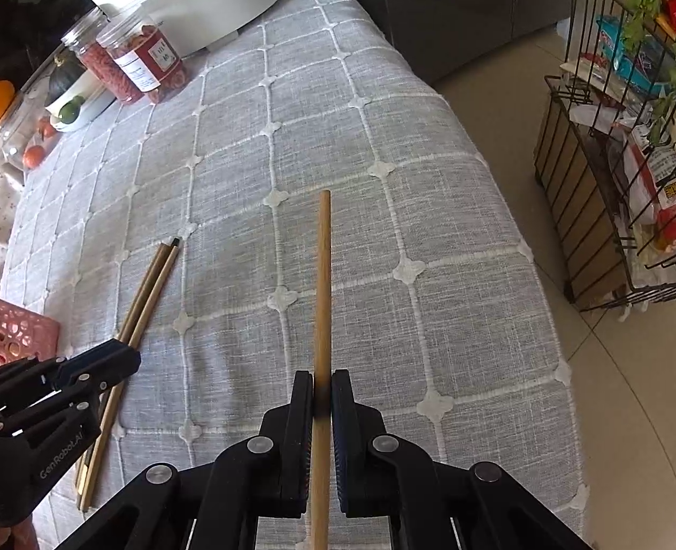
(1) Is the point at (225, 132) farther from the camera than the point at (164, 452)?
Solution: Yes
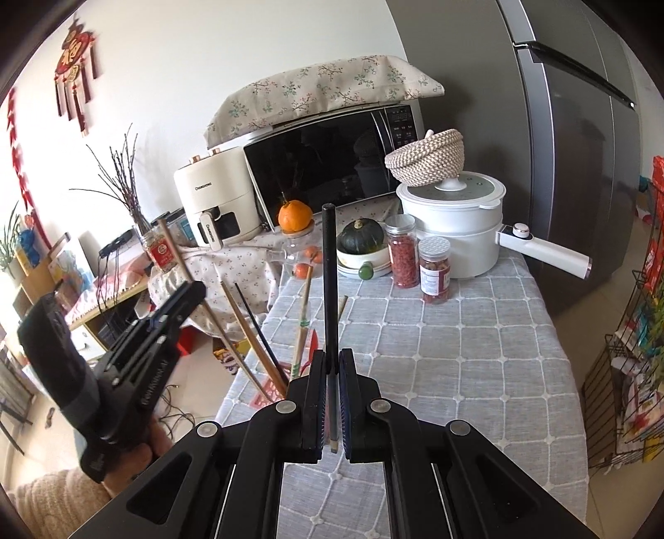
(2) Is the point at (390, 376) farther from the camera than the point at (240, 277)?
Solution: No
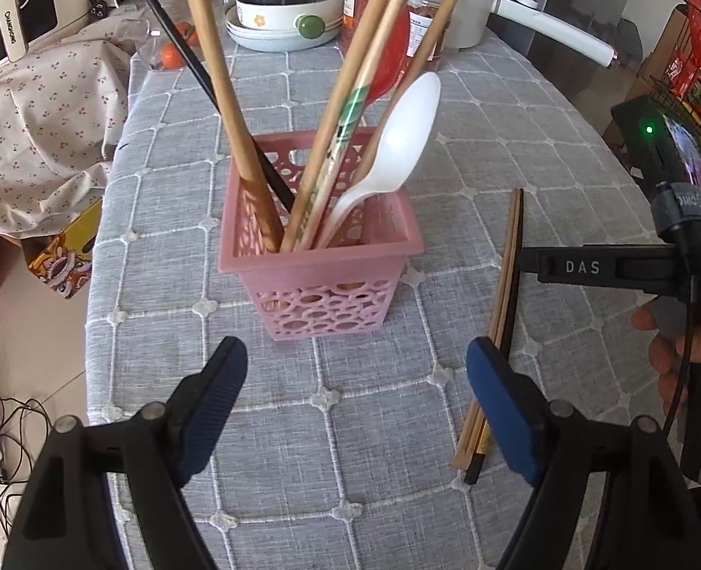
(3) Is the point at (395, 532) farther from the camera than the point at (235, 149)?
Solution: Yes
